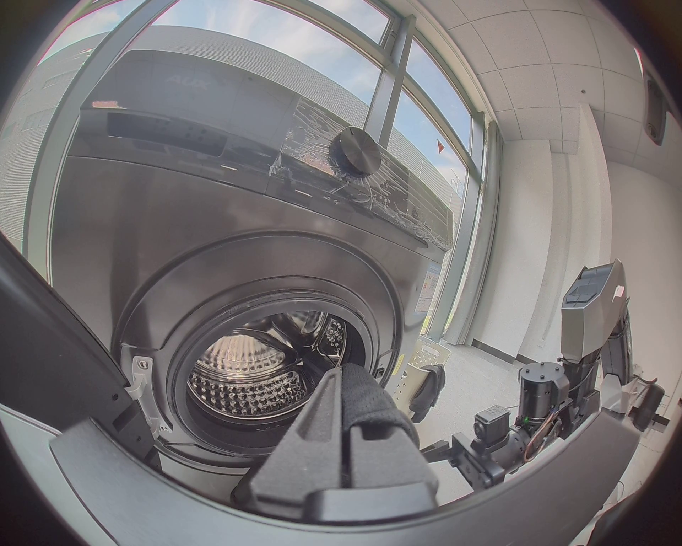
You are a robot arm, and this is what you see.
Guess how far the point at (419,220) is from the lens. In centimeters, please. 28.7 cm
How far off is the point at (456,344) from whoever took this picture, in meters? 1.944 m
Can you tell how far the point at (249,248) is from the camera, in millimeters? 169 mm
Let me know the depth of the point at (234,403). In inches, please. 12.2 in
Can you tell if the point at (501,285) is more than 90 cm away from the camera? yes
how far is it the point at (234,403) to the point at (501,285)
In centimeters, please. 253.4 cm
